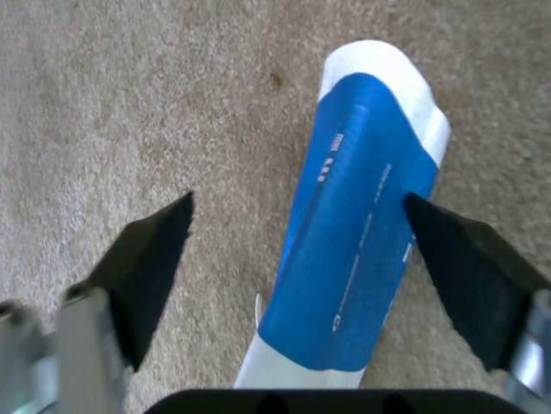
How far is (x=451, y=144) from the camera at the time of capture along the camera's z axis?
13.9cm

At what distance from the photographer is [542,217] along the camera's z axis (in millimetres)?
125

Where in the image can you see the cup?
[353, 231]

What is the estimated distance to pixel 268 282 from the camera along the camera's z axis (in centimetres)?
18.4

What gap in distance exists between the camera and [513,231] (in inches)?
5.12

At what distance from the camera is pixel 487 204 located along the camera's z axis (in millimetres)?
134
